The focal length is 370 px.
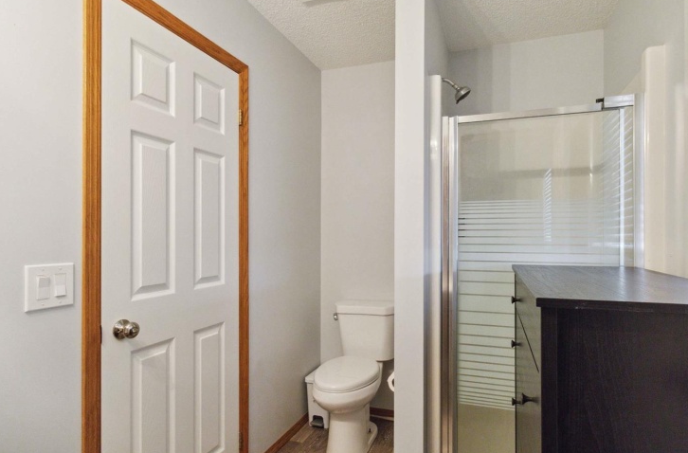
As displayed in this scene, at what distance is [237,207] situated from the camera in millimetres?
1832

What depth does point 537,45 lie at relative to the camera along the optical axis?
2297 millimetres

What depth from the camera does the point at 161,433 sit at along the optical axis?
4.56 feet

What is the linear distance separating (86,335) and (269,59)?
5.41ft

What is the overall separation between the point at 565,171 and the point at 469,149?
16.5 inches

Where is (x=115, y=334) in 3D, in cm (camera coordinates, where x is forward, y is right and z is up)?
(123, -75, -36)

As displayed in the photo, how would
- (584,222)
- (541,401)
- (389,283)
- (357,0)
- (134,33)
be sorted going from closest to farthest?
(541,401) < (134,33) < (584,222) < (357,0) < (389,283)

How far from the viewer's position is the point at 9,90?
0.99 meters

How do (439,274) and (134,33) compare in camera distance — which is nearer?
(134,33)

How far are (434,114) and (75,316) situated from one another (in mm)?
1562

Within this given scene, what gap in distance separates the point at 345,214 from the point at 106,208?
162 centimetres

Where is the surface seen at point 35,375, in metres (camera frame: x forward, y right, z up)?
(1.02, -0.84, -0.41)

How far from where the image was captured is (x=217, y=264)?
5.59 ft

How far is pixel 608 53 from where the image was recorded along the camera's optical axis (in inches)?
80.6

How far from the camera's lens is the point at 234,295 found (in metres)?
1.80

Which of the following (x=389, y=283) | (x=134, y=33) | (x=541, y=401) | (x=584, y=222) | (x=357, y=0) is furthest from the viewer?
(x=389, y=283)

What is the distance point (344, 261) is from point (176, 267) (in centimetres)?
133

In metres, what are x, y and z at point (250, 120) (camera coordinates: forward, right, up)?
(1.95, -0.48, 0.55)

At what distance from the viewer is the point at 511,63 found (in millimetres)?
2354

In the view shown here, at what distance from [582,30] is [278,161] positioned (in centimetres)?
196

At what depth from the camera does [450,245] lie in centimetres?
169

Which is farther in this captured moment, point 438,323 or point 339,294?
point 339,294

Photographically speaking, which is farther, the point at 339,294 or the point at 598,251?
the point at 339,294
